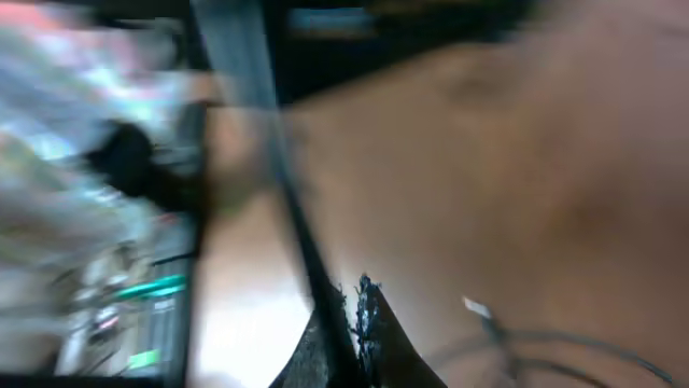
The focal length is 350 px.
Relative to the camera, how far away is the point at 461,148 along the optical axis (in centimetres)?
42.7

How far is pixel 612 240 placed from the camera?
32.8 centimetres

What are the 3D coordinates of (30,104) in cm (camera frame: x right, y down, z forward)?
(-30.7, -8.7, 34.2)

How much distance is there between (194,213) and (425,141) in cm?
34.1

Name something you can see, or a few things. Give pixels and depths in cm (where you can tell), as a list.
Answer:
- small pale plug [474, 308]: 33.9 cm
- dark cable strand [307, 245]

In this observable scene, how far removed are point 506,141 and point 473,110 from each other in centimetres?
6.3

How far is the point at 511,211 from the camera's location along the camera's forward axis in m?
0.372

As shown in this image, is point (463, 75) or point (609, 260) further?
point (463, 75)

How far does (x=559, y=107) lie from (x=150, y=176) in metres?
0.522

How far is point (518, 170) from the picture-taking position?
15.37 inches

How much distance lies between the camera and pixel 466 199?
1.294 feet

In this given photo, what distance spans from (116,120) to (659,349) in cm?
57.9

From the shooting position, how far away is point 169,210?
50.4cm

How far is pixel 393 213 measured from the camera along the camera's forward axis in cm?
41.5

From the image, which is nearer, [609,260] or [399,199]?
[609,260]

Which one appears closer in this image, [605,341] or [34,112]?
[605,341]

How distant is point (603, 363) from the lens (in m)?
0.288

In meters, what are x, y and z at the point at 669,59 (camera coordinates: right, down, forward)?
(0.371, -0.150, 0.393)
